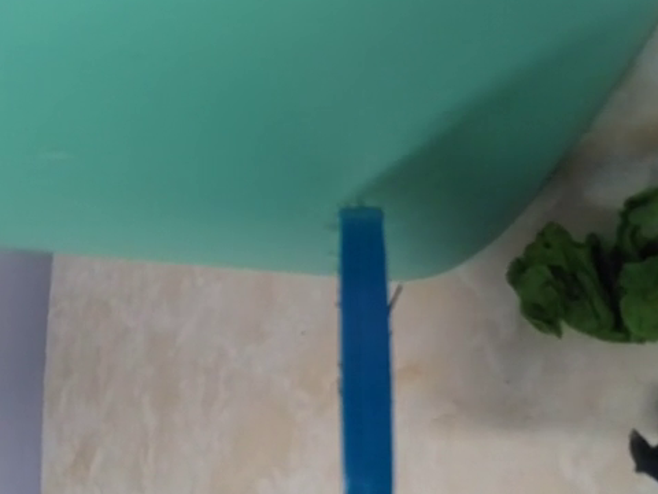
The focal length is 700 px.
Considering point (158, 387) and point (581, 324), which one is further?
point (158, 387)

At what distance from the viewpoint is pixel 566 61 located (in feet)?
0.596

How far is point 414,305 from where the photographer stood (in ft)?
0.852

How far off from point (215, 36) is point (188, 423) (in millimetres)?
285

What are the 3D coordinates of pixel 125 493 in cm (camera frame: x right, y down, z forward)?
(-12.9, 15.4, 41.7)

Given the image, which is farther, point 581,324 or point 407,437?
point 407,437

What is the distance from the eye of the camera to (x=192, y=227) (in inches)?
6.41

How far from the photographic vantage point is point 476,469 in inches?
8.87

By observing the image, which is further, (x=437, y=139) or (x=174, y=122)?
(x=437, y=139)

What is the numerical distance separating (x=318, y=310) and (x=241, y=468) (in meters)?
0.091

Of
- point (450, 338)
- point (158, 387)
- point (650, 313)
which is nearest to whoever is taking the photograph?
point (650, 313)

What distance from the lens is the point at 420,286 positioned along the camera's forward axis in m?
0.259

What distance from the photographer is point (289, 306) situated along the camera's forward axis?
31.7 centimetres

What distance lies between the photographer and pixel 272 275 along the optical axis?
332mm

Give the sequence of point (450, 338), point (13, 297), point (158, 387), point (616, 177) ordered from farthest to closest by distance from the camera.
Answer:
point (13, 297) > point (158, 387) > point (450, 338) > point (616, 177)

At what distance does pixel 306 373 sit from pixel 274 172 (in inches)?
6.31

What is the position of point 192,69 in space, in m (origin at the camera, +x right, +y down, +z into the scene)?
(-0.025, -0.033, 0.128)

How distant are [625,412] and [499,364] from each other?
0.048 m

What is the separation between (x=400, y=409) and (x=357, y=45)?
15.4 centimetres

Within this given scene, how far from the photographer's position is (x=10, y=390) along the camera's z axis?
22.48 inches

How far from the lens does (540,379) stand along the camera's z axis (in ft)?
0.699

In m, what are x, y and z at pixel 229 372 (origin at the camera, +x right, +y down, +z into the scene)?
(-0.050, 0.063, 0.347)

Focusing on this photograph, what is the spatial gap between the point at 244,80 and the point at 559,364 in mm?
134
